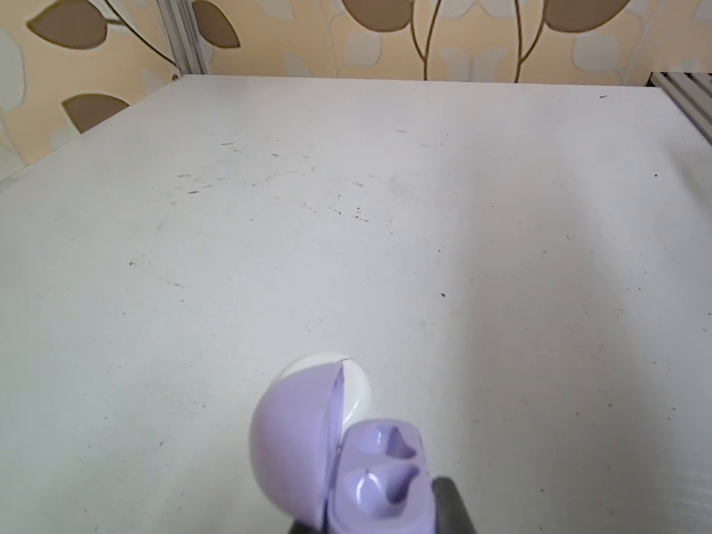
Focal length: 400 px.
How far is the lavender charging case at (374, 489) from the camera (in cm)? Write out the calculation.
Real span ≈ 2.7 cm
Endpoints: (309, 526), (425, 461)
Apparent span = √((425 - 309)² + (526 - 461)²) = 133 px
Depth = focal length · real span / apparent span = 400 · 2.7 / 133 = 8.1 cm
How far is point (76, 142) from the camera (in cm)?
47.6
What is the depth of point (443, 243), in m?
0.305
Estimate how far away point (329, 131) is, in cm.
46.3
